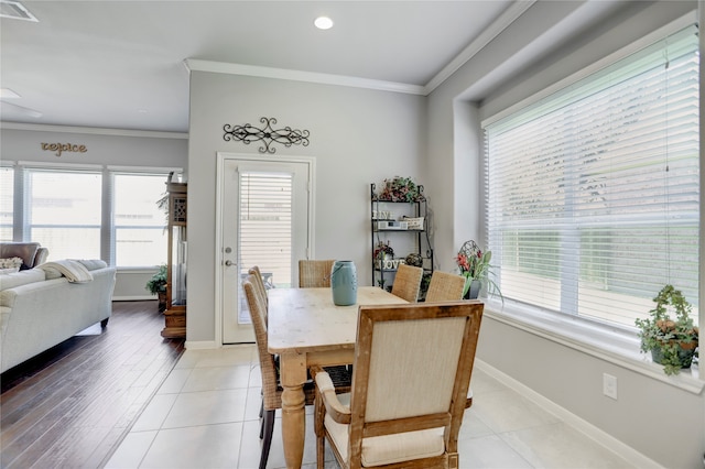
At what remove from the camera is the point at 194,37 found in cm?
305

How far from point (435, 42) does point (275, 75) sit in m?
1.69

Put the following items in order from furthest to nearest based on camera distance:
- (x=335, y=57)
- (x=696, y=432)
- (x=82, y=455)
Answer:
(x=335, y=57)
(x=82, y=455)
(x=696, y=432)

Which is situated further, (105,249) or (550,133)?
(105,249)

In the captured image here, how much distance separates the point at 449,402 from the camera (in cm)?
116

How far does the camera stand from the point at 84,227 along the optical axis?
573 cm

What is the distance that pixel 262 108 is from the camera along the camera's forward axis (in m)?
3.64

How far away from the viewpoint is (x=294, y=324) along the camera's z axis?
1.71 meters

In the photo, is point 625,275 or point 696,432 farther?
point 625,275

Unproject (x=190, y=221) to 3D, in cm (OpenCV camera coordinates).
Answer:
(-170, -13, 351)

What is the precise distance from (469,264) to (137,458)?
2.78 m

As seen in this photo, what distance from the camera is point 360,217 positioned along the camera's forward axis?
3887 millimetres

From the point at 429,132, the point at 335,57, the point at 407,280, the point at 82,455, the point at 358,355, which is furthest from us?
the point at 429,132

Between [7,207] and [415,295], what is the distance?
6805mm

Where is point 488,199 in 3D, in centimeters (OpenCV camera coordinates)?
(138, -35, 341)

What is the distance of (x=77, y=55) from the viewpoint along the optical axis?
3350 mm

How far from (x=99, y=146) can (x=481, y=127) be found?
20.0 ft

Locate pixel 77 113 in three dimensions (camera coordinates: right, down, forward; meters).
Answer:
(-4.09, -1.80, 5.00)

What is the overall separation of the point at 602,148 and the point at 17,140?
309 inches

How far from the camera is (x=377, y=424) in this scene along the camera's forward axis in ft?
3.61

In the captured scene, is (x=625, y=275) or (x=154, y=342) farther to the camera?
(x=154, y=342)

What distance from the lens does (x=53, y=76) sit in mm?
3807

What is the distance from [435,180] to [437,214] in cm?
39
